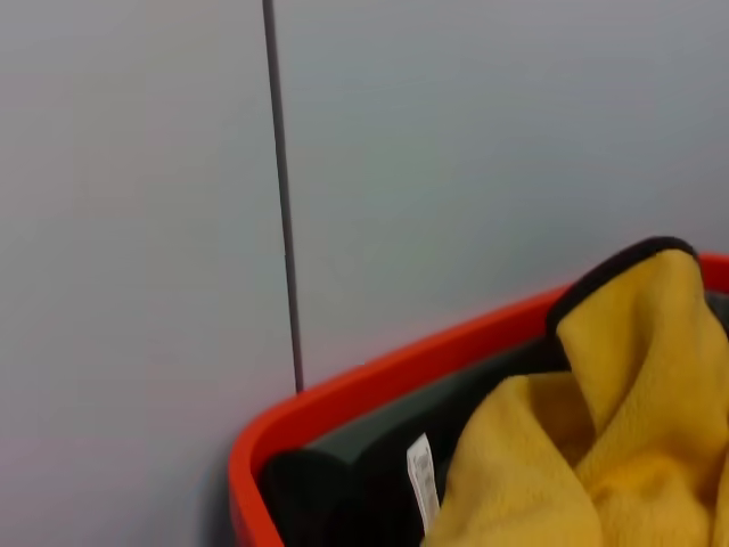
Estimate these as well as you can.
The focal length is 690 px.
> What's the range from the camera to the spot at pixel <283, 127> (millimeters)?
Around 291 millimeters.
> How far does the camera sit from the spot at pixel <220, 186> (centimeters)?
Around 28.5 centimeters.
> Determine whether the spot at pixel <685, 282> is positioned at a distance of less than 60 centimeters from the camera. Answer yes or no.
Yes.
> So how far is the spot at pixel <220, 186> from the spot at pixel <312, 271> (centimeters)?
Around 6.5 centimeters.
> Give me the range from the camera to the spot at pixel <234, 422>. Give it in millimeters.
Around 334 millimeters.
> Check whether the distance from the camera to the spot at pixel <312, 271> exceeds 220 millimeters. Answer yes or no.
Yes.
